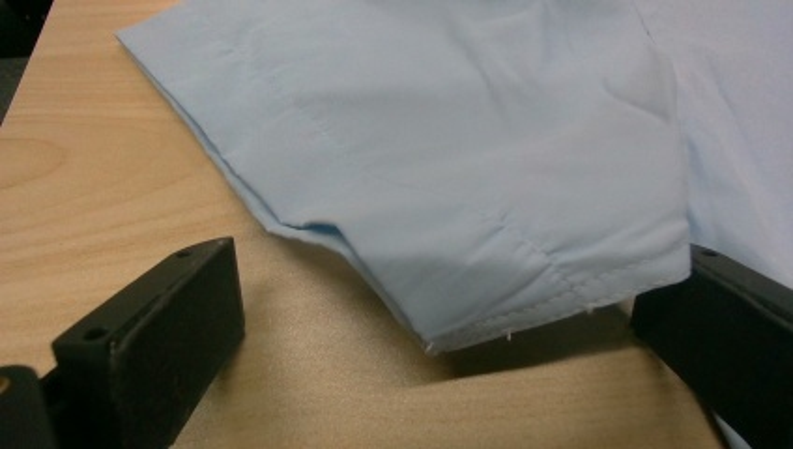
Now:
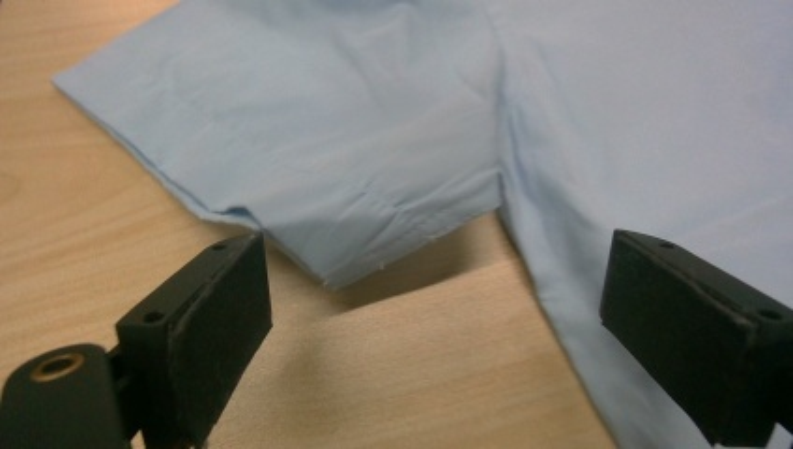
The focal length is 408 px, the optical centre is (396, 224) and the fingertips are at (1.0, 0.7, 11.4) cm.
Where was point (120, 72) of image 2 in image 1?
[193, 35]
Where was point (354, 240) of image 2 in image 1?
[484, 294]
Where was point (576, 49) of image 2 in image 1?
[758, 69]
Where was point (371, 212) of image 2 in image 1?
[515, 257]
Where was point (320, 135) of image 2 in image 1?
[425, 141]
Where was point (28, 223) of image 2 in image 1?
[67, 206]
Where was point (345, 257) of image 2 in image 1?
[465, 315]
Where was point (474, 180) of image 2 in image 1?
[660, 234]
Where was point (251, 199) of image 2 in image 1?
[339, 214]
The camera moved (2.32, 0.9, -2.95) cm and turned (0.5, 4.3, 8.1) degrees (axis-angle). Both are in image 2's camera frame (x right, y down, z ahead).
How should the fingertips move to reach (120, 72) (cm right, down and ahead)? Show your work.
Match in image 1: (193, 35)
Lens distortion: small
With the camera's turn undone = (193, 35) rotated by (-0.5, -4.3, -8.1) degrees = (128, 65)
Parallax in x = 128 - 120 = 8 px, too small to triangulate
Depth ≈ 16.8 cm
Right of the camera = (x - centre x) · depth / focal length = (120 - 396) · 16.8 / 408 = -11.4 cm
Down from the camera = (y - centre y) · depth / focal length = (72 - 224) · 16.8 / 408 = -6.3 cm
From the fingertips = (right, down, depth) - fingertips = (-11.4, -6.3, 16.8) - (1.0, 0.7, 11.4) = (-12.4, -7.0, 5.4) cm
Between the fingers? no
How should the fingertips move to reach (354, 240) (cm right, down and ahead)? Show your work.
Match in image 1: (484, 294)
Lens distortion: small
With the camera's turn undone = (484, 294) rotated by (-0.5, -4.3, -8.1) degrees = (462, 286)
Parallax in x = 462 - 354 = 108 px
Pixels from centre = 462 - 396 = 66 px
Depth = (focal length · move right - pixels from centre · move ahead) / parallax = (408 · 2.32 - 66 · (-2.95)) / 108 = (946.56 - (-194.7)) / 108 = 1141.26 / 108 = 10.6 cm
Right of the camera = (x - centre x) · depth / focal length = (354 - 396) · 10.6 / 408 = -1.1 cm
Down from the camera = (y - centre y) · depth / focal length = (240 - 224) · 10.6 / 408 = 0.4 cm
From the fingertips = (right, down, depth) - fingertips = (-1.1, 0.4, 10.6) - (1.0, 0.7, 11.4) = (-2.1, -0.3, -0.8) cm
Between the fingers? maybe
